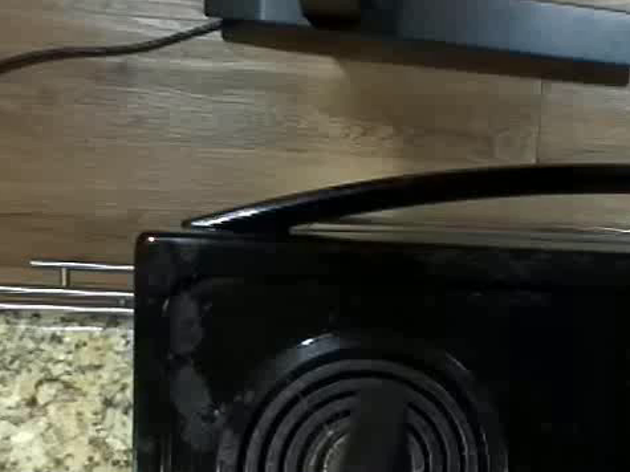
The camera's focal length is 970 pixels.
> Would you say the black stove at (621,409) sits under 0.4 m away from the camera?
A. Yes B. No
B.
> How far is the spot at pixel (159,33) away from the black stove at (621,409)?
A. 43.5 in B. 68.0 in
A.
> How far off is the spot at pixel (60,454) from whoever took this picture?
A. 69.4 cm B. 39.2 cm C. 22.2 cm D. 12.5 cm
A.
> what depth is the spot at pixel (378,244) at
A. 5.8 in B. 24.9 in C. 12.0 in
B.
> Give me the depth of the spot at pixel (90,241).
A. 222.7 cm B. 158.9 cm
B.
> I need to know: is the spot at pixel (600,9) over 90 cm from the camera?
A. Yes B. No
A.
